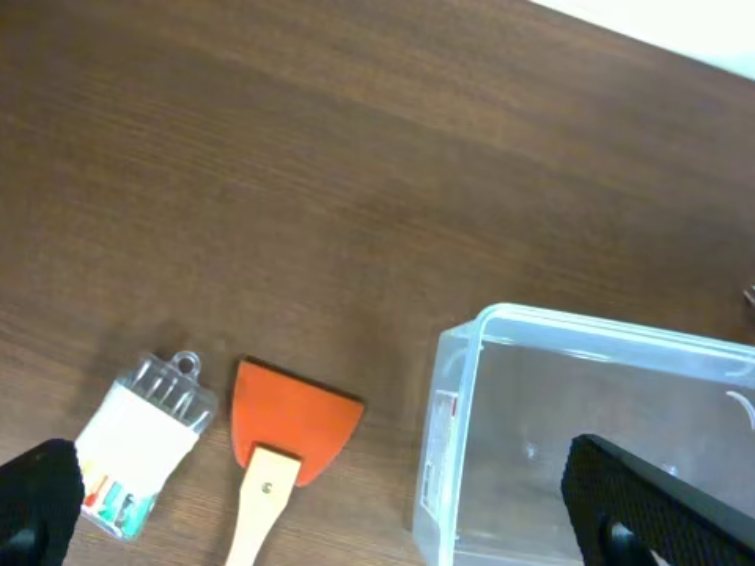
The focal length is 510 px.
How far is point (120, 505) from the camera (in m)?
0.33
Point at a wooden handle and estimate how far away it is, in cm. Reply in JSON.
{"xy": [271, 474], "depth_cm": 35.5}
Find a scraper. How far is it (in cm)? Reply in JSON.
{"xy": [296, 418], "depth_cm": 37.0}
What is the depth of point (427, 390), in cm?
39.5
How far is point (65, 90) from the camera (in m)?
0.40
